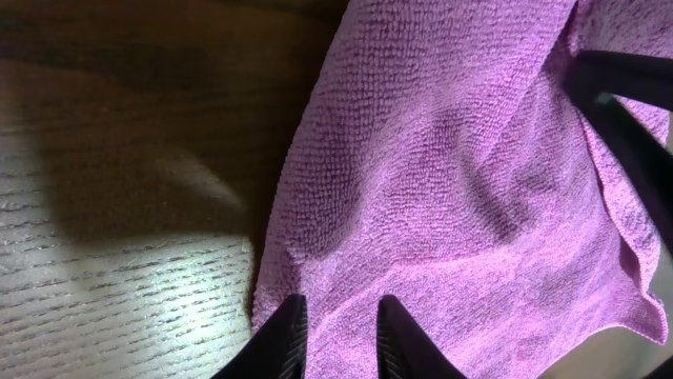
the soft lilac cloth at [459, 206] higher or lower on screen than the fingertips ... higher
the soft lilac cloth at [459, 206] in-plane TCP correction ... 4.7 centimeters right, then 0.9 centimeters up
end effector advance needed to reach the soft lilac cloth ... 4.4 centimeters
